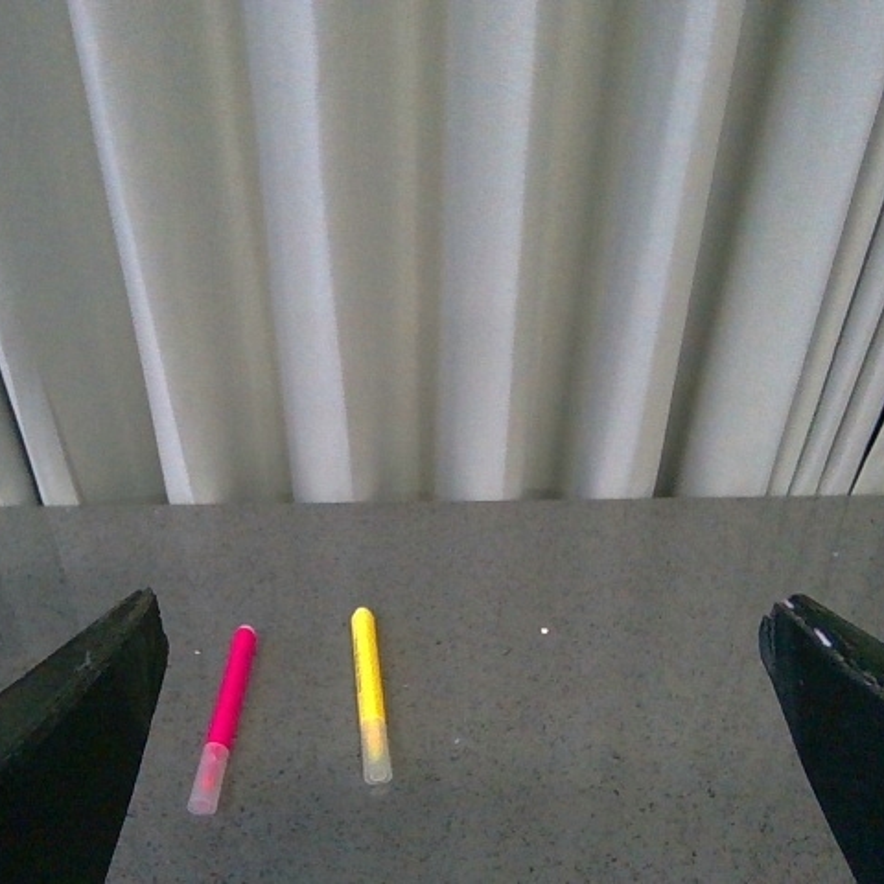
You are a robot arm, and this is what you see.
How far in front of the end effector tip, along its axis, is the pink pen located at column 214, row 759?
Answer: approx. 194 millimeters
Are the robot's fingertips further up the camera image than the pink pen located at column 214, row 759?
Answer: yes
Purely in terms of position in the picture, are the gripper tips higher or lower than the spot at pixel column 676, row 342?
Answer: lower
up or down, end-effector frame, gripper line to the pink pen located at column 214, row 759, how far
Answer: down 289 millimeters
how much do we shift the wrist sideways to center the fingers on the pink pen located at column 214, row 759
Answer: left 110 millimeters
